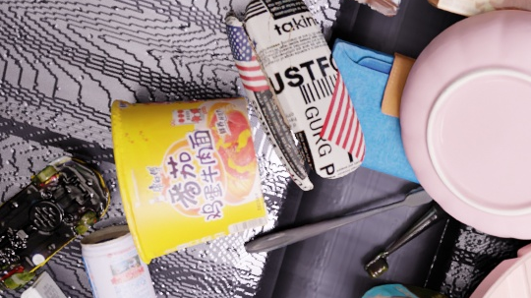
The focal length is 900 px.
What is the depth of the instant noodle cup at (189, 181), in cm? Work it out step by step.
Opposite edges: (147, 103), (147, 264)
Real size across the line of sight ≈ 13.5 cm
Size in the image = 264 - 103 = 161 px
Depth = focal length × real size / size in the image = 900 × 13.5 / 161 = 75.5 cm
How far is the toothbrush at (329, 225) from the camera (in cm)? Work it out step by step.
Opposite edges: (244, 249), (427, 194)
Real size across the line of sight ≈ 17.5 cm
Size in the image = √((427 - 244)² + (249 - 194)²) = 191 px
Depth = focal length × real size / size in the image = 900 × 17.5 / 191 = 82.5 cm
